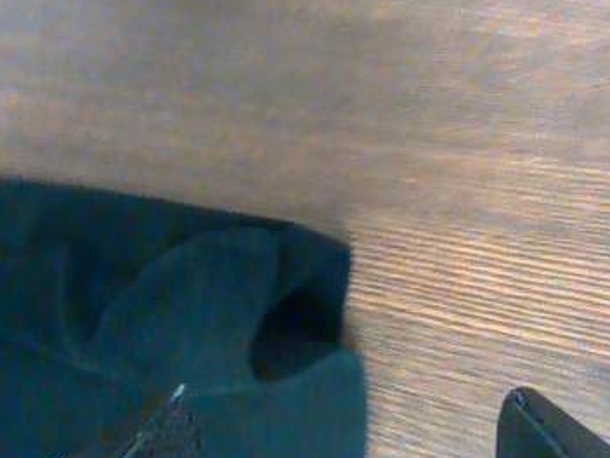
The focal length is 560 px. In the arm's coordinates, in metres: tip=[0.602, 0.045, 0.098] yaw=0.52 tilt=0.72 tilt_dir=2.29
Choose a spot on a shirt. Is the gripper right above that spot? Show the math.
Shirt: pixel (246, 306)
Where the gripper would land: (398, 391)
Error right in the picture ≈ -0.049 m
Error up in the picture ≈ 0.028 m
Picture right, in the arm's axes = (cos(yaw), sin(yaw)) = (cos(0.52), sin(0.52)) = (0.868, 0.497)
Picture up, in the arm's axes = (-sin(yaw), cos(yaw)) = (-0.497, 0.868)
Move = error right × picture right + error up × picture up = -0.049 × (0.868, 0.497) + 0.028 × (-0.497, 0.868) = (-0.056, 0.000) m
Goal = tip + move = (0.602, 0.045) + (-0.056, 0.000) = (0.546, 0.045) m
Distance to move = √((-0.056)² + 0.000²) = 0.056 m
Lined up (within 0.02 m)? 0.056 ≥ 0.02, so no
